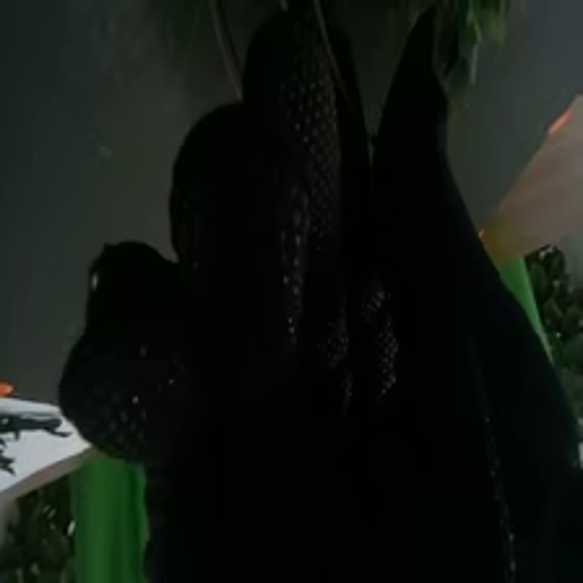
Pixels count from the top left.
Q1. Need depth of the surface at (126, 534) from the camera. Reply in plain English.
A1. I'd say 1.26 meters.

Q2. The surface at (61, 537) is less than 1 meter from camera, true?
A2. no

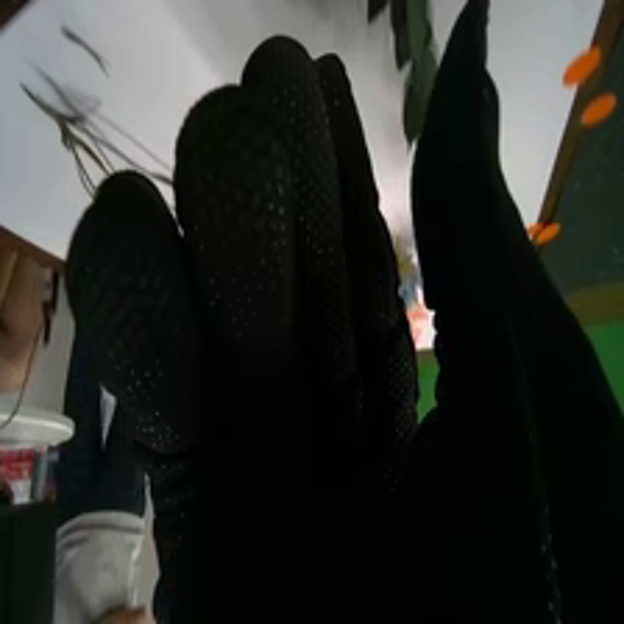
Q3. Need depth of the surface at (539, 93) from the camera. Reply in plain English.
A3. I'd say 0.15 meters.

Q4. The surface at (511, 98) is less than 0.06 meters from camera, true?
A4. no

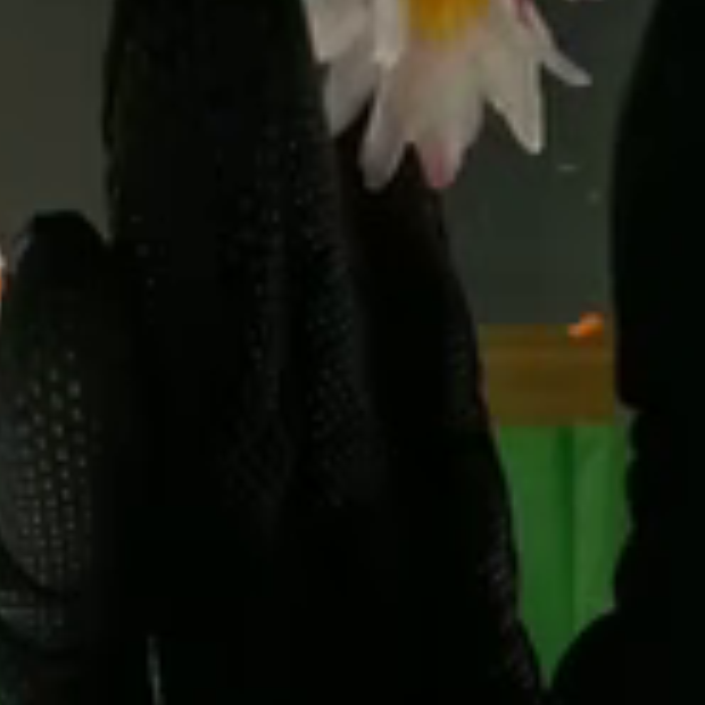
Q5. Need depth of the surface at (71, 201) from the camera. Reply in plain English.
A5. I'd say 0.22 meters.

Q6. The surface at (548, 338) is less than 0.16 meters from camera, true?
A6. no

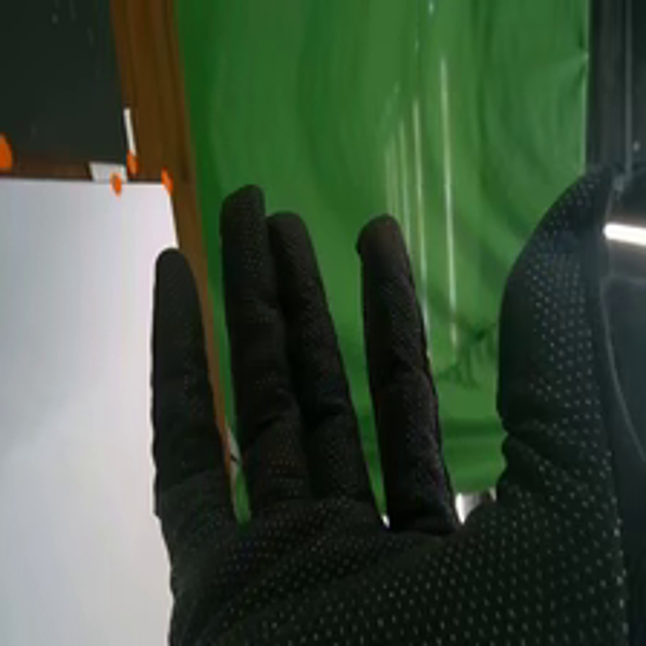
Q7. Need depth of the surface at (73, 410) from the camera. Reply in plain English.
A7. I'd say 0.24 meters.

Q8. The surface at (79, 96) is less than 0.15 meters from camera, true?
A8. no

